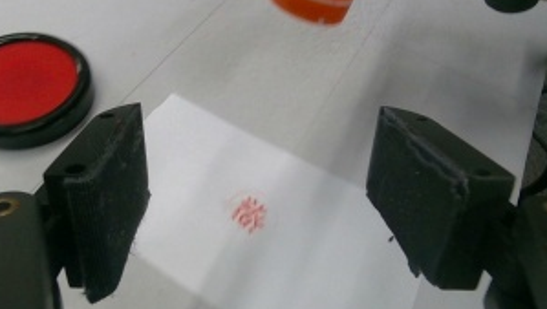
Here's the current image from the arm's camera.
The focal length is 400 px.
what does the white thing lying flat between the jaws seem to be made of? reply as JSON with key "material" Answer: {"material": "paper"}
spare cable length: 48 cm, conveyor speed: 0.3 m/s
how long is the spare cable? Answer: 48 cm
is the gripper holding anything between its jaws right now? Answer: No, the jaws are open with nothing held between them.
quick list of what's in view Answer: black gripper jaws, white paper with red mark, red round pad in black case, orange object, light tabletop
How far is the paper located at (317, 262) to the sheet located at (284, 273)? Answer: 1.6 cm
